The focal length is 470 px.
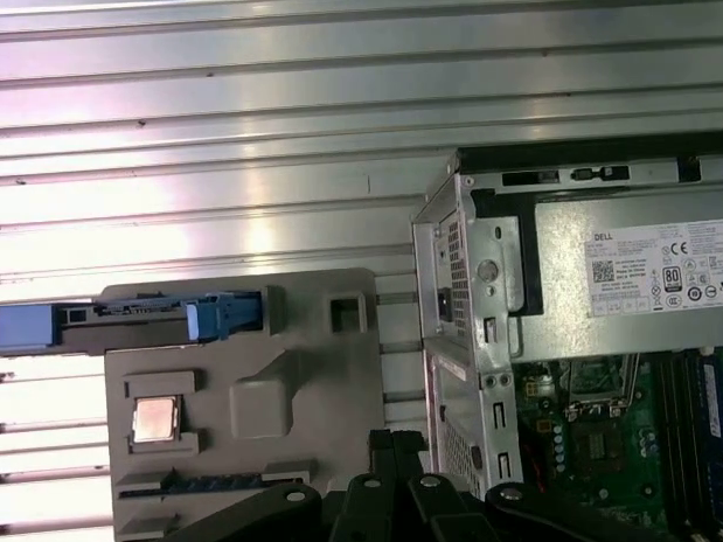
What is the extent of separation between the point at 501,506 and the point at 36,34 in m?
0.485

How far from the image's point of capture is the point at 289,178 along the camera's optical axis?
383mm

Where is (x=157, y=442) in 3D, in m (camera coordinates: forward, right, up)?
(0.352, -0.157, -0.131)

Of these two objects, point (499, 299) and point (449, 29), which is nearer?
point (499, 299)

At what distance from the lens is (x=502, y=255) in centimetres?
20.9

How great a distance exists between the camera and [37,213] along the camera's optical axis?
37.9cm

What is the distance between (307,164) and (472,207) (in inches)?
8.11

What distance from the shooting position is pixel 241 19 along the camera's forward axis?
38.9 cm

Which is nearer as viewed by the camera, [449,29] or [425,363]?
[425,363]

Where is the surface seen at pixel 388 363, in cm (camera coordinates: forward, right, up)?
(37.6, 2.2, -7.5)

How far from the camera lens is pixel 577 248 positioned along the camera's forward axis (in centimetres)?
22.3

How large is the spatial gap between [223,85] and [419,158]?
0.175 meters

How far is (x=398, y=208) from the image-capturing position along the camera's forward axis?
38.3 centimetres

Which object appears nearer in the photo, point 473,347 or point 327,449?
point 473,347

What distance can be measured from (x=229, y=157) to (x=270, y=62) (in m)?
0.087

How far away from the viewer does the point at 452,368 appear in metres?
0.256

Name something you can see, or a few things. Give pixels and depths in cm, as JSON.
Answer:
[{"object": "slats", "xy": [224, 106], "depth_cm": 38.6}]

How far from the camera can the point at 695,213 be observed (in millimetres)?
224
